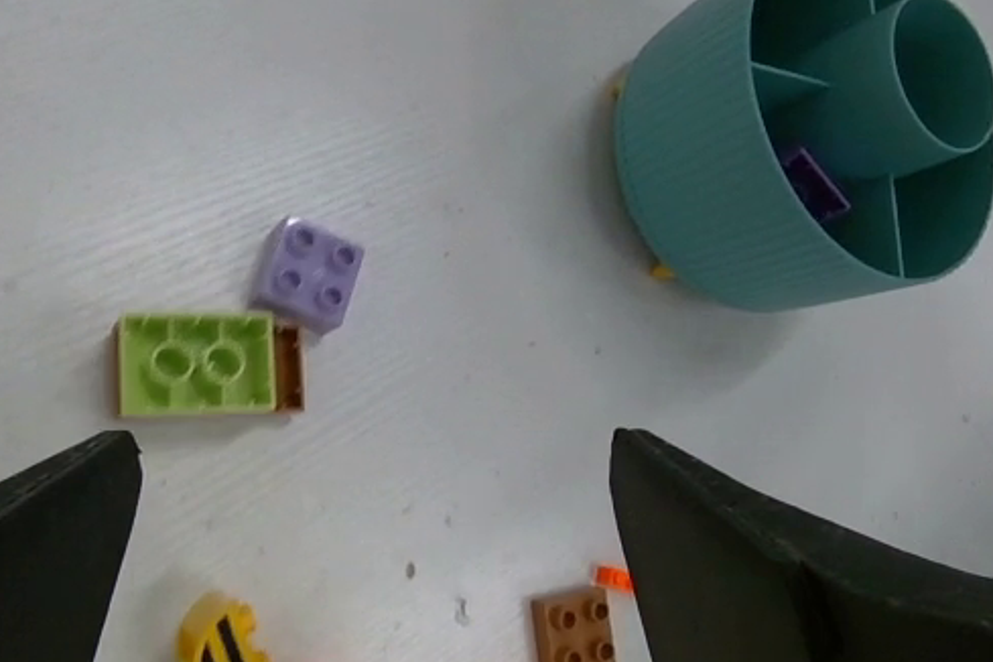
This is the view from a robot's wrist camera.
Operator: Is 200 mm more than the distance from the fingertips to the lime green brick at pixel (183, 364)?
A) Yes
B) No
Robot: A)
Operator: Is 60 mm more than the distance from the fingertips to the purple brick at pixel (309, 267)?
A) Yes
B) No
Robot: B)
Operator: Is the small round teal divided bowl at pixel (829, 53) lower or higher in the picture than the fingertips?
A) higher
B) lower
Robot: A)
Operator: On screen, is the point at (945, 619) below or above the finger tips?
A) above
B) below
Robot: B)
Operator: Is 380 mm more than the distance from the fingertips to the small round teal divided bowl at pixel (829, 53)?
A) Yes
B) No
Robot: A)
